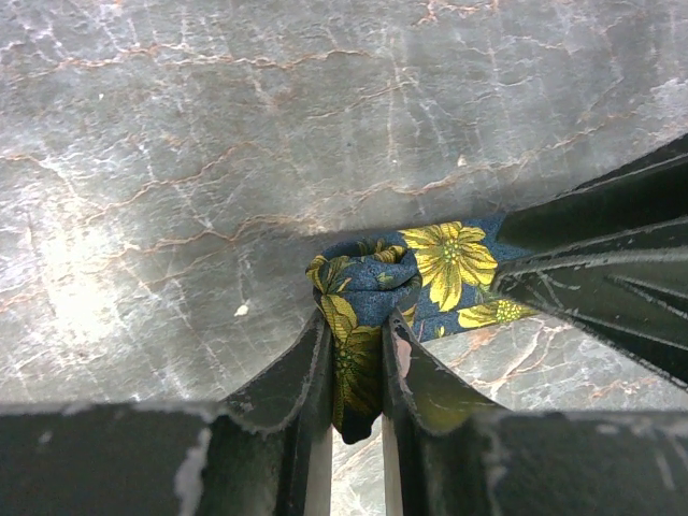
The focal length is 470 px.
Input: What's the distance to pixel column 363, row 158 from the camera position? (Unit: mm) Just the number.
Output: 177
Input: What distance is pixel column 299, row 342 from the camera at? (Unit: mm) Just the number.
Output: 111
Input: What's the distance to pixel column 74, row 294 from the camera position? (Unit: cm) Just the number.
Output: 15.0
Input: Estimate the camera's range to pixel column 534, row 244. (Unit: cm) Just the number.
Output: 16.8
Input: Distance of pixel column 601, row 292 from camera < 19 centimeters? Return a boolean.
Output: True
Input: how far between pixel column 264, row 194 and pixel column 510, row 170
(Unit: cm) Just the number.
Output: 10.8
